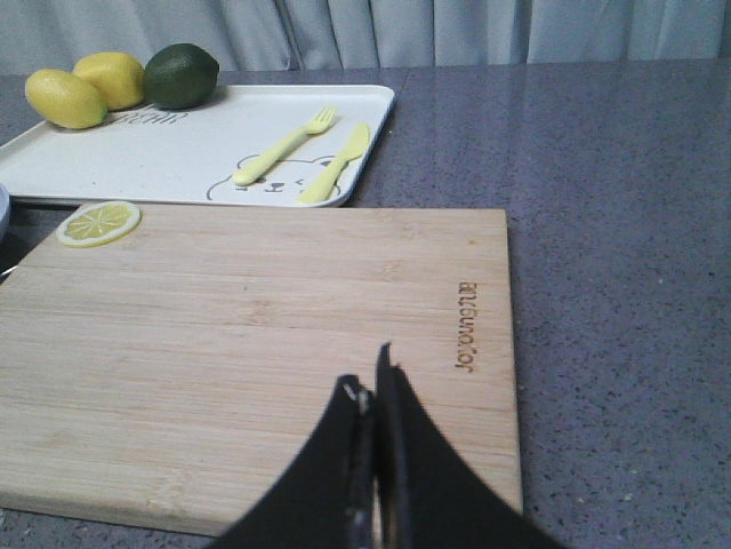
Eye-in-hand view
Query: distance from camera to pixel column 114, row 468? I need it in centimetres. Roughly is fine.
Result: I'd estimate 25cm.
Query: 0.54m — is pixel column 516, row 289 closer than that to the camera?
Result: yes
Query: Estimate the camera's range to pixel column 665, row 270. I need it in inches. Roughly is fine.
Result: It's 14in away.
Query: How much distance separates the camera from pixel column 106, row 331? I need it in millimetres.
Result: 326mm, roughly.
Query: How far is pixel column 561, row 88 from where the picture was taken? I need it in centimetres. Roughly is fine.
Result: About 62cm.
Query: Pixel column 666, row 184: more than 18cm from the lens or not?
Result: yes
